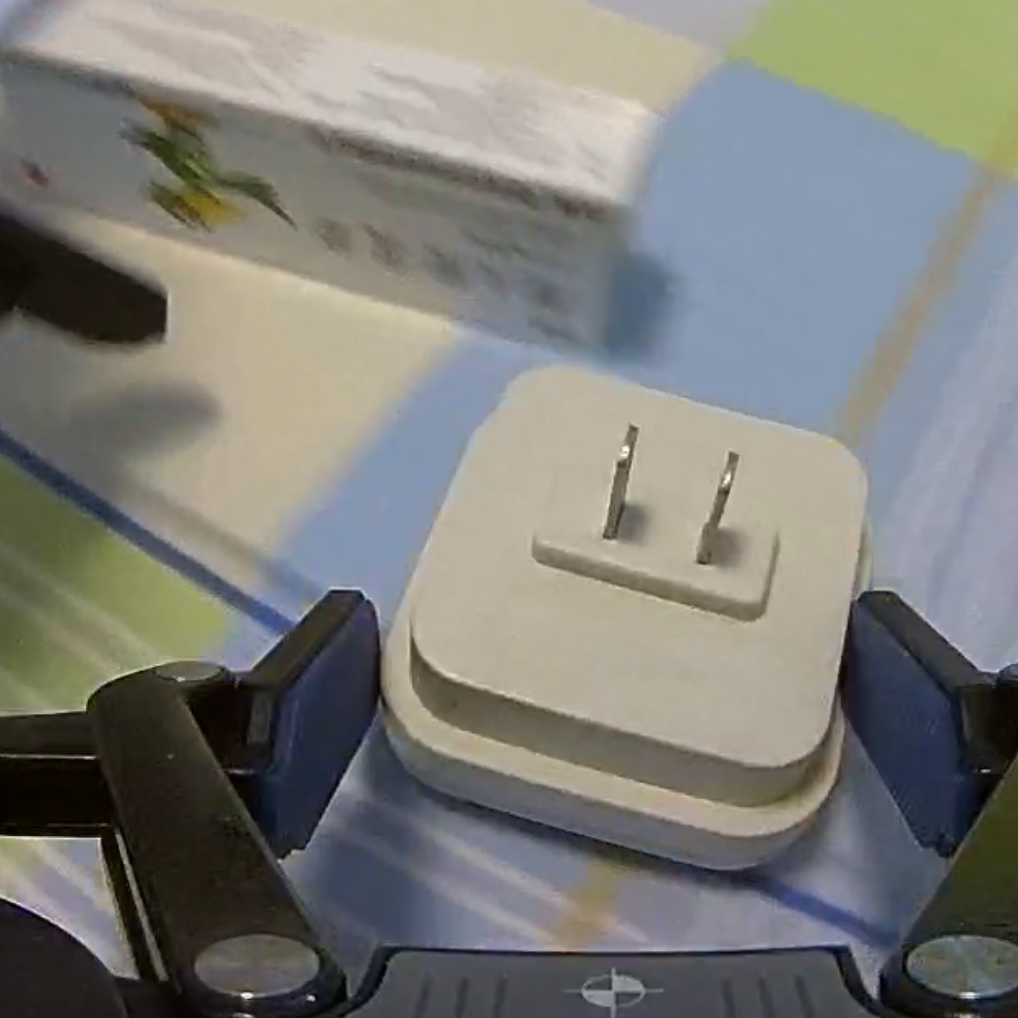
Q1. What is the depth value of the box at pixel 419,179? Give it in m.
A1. 0.199 m.

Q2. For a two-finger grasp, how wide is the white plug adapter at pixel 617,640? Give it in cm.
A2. 4.8 cm.

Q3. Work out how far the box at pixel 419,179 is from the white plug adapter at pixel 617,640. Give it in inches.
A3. 3.8 in.

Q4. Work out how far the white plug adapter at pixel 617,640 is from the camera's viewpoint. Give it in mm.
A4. 129 mm.

